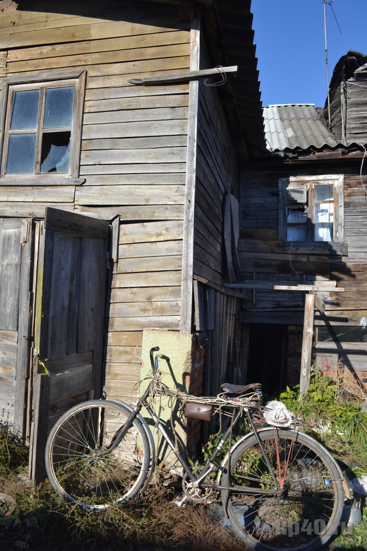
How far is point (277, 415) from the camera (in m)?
3.299
